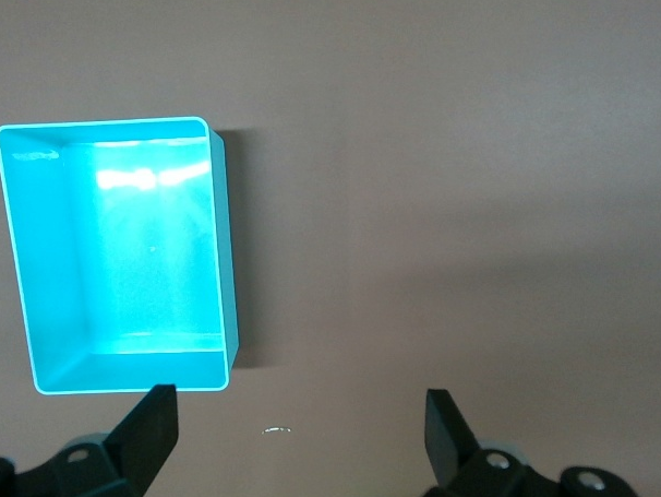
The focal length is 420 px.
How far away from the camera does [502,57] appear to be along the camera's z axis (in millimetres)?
544

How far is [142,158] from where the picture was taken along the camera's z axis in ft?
1.855

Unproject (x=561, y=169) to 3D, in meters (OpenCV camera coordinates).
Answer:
(0.309, -0.105, 0.566)

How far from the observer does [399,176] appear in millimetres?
568

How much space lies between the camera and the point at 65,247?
56.8cm

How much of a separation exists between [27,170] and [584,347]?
2.544 feet

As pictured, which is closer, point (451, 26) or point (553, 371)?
point (451, 26)

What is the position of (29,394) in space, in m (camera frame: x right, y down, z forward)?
(-0.447, 0.218, 0.618)

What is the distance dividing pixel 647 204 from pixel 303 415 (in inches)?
22.18

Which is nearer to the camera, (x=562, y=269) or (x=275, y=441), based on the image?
(x=562, y=269)

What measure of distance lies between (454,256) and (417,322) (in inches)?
4.21

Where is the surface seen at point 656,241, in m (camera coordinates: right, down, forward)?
(0.449, -0.009, 0.580)

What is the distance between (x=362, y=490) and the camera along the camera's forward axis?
64.1cm

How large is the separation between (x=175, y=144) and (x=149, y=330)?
26.4cm

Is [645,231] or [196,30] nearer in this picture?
[196,30]

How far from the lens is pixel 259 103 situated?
0.554m

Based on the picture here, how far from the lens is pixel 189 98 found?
0.554 meters

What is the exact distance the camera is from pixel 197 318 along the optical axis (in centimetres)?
59.9

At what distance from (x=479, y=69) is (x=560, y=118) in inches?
4.95

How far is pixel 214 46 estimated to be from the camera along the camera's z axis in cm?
54.4

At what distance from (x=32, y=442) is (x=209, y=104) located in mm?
571
